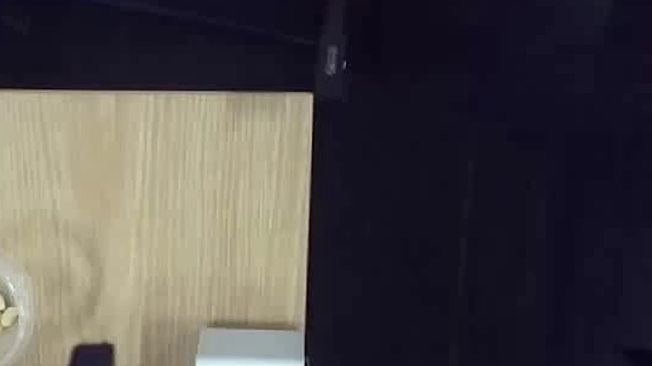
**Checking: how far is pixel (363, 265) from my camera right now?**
1.44 m

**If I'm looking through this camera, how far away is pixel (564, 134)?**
1.45 m

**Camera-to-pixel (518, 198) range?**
1.45 m

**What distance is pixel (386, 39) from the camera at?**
1.42 m

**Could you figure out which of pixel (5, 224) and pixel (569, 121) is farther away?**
pixel (569, 121)

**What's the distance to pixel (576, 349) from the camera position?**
1.48 m

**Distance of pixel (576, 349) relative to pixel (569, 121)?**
0.36 m

